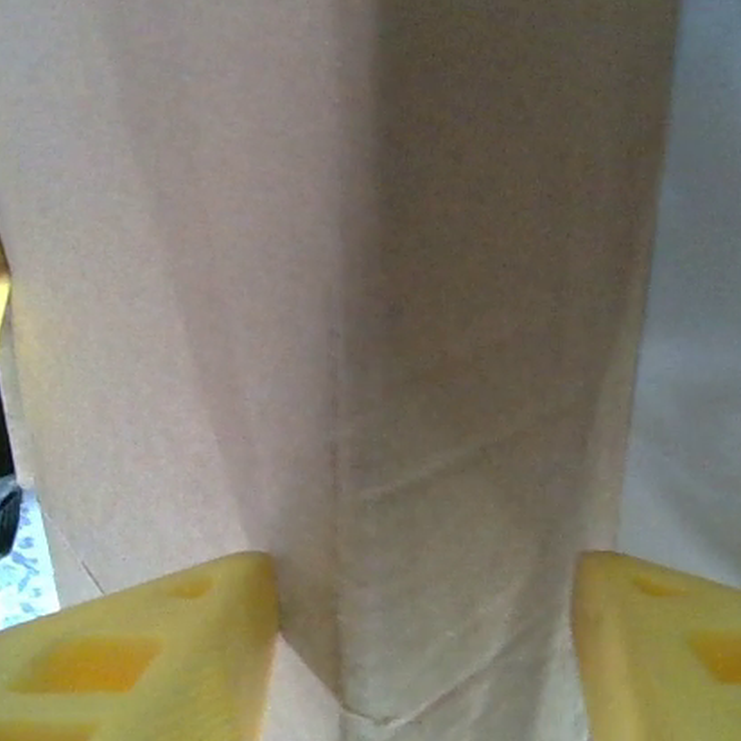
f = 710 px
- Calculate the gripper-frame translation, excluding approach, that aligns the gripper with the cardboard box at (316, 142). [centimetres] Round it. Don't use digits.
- left by one centimetre; up by six centimetres
